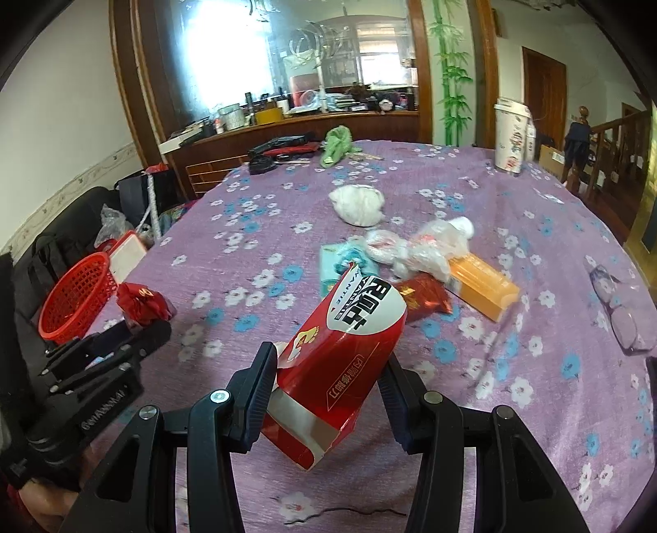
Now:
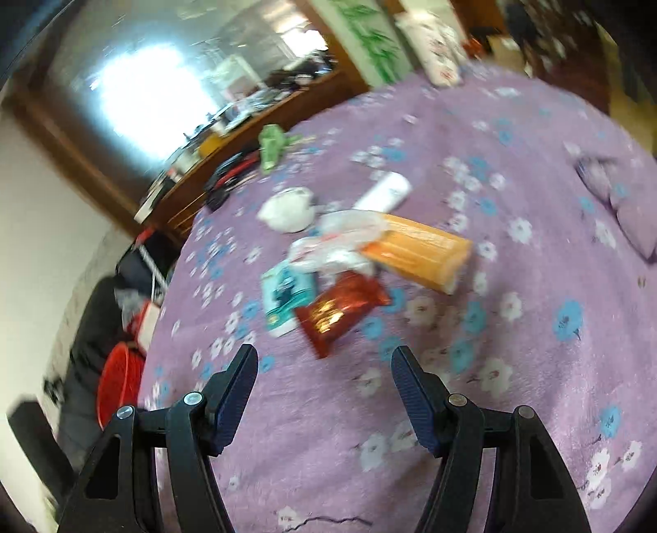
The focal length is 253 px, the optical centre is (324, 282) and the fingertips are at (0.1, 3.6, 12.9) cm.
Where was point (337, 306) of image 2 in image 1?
[415, 297]
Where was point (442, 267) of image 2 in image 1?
[501, 298]
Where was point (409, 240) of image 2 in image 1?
[476, 270]
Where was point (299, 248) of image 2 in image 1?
[381, 237]
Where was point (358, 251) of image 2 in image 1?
[446, 259]
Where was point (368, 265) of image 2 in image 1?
[449, 274]
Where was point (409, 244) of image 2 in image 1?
[477, 273]
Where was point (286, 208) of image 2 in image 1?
[362, 200]
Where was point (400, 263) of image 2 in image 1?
[471, 284]
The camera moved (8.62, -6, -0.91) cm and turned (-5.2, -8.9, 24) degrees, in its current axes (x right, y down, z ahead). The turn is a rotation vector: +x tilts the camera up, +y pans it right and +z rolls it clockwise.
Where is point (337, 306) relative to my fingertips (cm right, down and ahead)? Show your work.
Same point in image 1: (415, 297)
Lens distortion: small
With the camera's turn undone = (415, 297) rotated by (5.2, 8.9, -24) degrees = (455, 225)
Disparity in x = 455 − 337 = 118 px
Pixels from centre = 455 − 324 = 131 px
Depth = (focal length × move right − pixels from centre × move ahead) ÷ disparity = (253 × 8.62 − 131 × (-0.91)) ÷ 118 = (2180.86 − (-119.21)) ÷ 118 = 2300.07 ÷ 118 = 19.5 cm
Right of the camera = (x − centre x) × depth ÷ focal length = (337 − 324) × 19.5 ÷ 253 = 1.0 cm
Down from the camera = (y − centre y) × depth ÷ focal length = (306 − 282) × 19.5 ÷ 253 = 1.8 cm
From the fingertips = (right, down, depth) − fingertips = (1.0, 1.8, 19.5) − (0.1, 3.6, 12.9) = (0.9, -1.8, 6.6) cm
Between the fingers? no
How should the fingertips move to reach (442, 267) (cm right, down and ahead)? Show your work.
Same point in image 1: (501, 298)
Lens distortion: too large to triangulate
Estimated depth ≈ 16.0 cm
Right of the camera ≈ 8.2 cm
Down from the camera ≈ -1.1 cm
From the fingertips = (right, down, depth) − fingertips = (8.2, -1.1, 16.0) − (0.1, 3.6, 12.9) = (8.1, -4.7, 3.1) cm
Between the fingers? no
